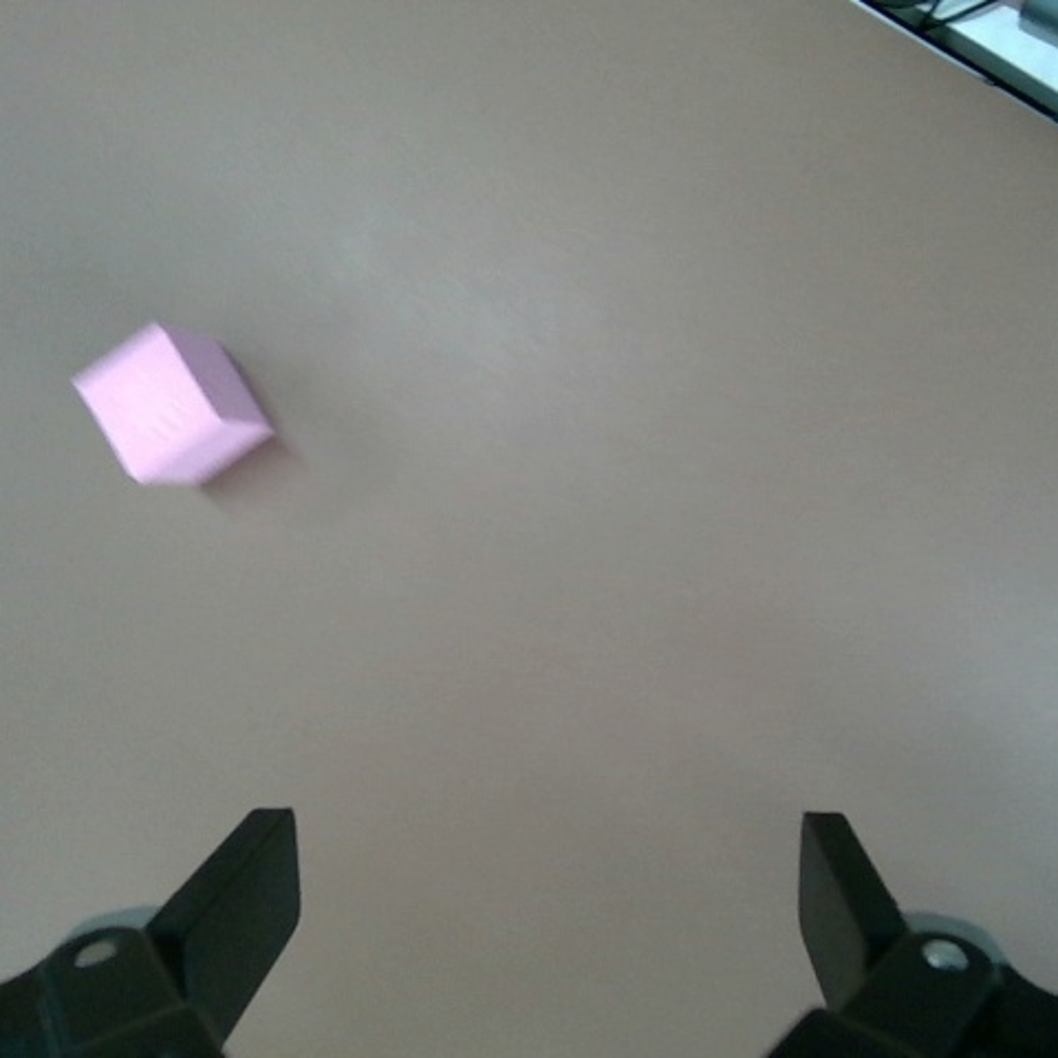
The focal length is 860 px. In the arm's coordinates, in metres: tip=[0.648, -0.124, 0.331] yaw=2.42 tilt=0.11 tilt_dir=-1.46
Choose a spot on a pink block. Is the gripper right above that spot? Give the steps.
Pink block: pixel (170, 402)
Where the gripper would land: (633, 636)
Gap right in the image: about -0.245 m
Gap up in the image: about 0.136 m
Image right, in the arm's axes = (cos(yaw), sin(yaw)) = (cos(2.42), sin(2.42)) = (-0.751, 0.661)
Image up, in the arm's axes = (-sin(yaw), cos(yaw)) = (-0.661, -0.751)
Move = gap right * image right + gap up * image up = -0.245 * (-0.751, 0.661) + 0.136 * (-0.661, -0.751) = (0.094, -0.264) m
Goal = tip + move = (0.648, -0.124) + (0.094, -0.264) = (0.742, -0.388) m
Distance to move = sqrt(0.094^2 + (-0.264)^2) = 0.280 m
Lined up (within 0.02 m)? 0.280 >= 0.02, so no
